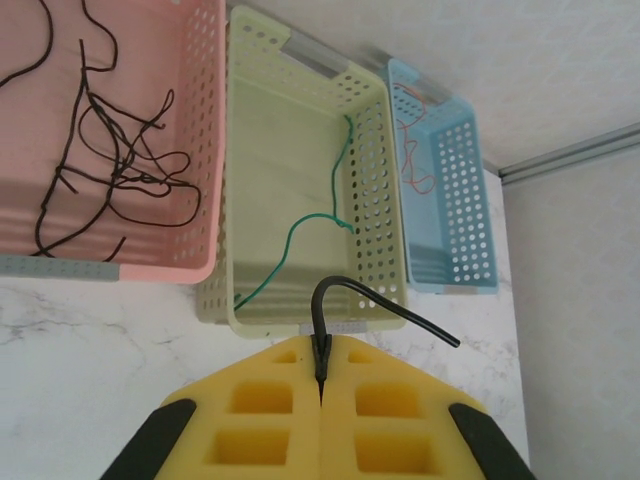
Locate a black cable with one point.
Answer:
(341,280)

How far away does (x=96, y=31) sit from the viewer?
1.119ft

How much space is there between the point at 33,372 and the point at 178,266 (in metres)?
0.12

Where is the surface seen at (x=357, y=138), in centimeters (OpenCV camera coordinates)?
(5.0, -12.7, 49.3)

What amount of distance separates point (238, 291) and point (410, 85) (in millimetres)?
364

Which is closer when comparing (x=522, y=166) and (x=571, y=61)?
(x=571, y=61)

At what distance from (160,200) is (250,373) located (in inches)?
12.21

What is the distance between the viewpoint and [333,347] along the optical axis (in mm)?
84

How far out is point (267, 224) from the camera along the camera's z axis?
41.9cm

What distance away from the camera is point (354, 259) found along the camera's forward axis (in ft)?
1.56

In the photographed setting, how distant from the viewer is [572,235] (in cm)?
75.3

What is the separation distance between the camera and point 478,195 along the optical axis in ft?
1.93

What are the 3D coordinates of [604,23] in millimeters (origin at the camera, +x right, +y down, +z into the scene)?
(347, -261, 468)

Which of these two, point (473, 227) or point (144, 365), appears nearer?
point (144, 365)

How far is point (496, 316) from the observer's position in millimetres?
698

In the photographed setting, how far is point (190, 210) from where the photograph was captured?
0.32 metres

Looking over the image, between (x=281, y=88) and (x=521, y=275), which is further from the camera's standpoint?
(x=521, y=275)

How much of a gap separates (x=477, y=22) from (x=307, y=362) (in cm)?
52.8
